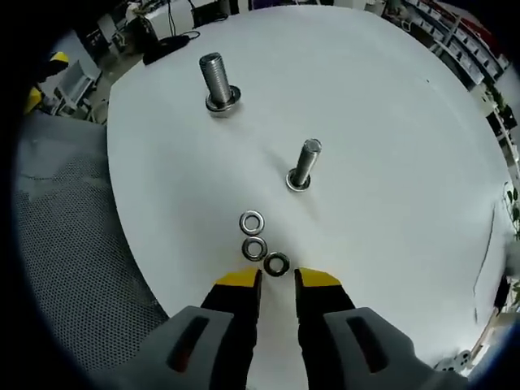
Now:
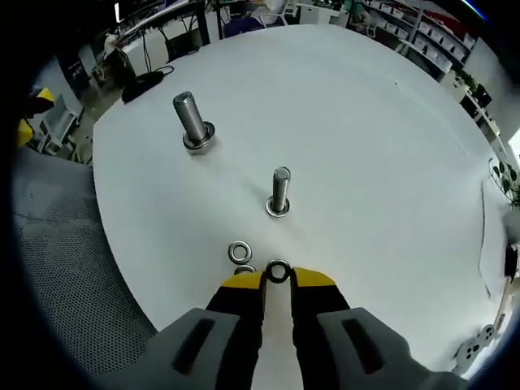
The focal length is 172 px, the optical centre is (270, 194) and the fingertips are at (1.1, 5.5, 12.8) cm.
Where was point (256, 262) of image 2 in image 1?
[267, 235]
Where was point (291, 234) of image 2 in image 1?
[307, 212]
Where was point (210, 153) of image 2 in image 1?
[233, 117]
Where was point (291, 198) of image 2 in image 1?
[313, 174]
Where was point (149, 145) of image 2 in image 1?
[169, 105]
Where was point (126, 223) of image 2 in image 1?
[136, 184]
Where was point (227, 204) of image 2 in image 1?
[245, 171]
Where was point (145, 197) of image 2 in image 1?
[159, 158]
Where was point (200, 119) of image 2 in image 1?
[226, 81]
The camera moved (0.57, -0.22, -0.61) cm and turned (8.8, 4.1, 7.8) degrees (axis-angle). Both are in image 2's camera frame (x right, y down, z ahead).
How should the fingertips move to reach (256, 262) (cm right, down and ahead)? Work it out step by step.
In image 1: (267, 235)
Lens distortion: small
Without the rotation = (267, 235) rotated by (-8.8, -4.1, -7.8) degrees = (262, 265)
Disparity in x = 262 - 256 = 6 px, too small to triangulate
Estimated depth ≈ 12.8 cm
Right of the camera ≈ -1.1 cm
Down from the camera ≈ 5.4 cm
From the fingertips = (right, down, depth) - fingertips = (-1.1, 5.4, 12.8) - (1.1, 5.5, 12.8) = (-2.2, -0.1, 0.0) cm
Between the fingers? maybe
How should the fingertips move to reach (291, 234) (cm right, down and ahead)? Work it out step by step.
In image 1: (307, 212)
Lens distortion: small
Without the rotation = (307, 212) rotated by (-8.8, -4.1, -7.8) degrees = (299, 234)
Disparity in x = 299 - 291 = 8 px, too small to triangulate
Estimated depth ≈ 13.7 cm
Right of the camera = (x - centre x) · depth / focal length = (291 - 270) · 13.7 / 172 = 1.7 cm
Down from the camera = (y - centre y) · depth / focal length = (234 - 194) · 13.7 / 172 = 3.2 cm
From the fingertips = (right, down, depth) - fingertips = (1.7, 3.2, 13.7) - (1.1, 5.5, 12.8) = (0.6, -2.3, 0.9) cm
Between the fingers? no
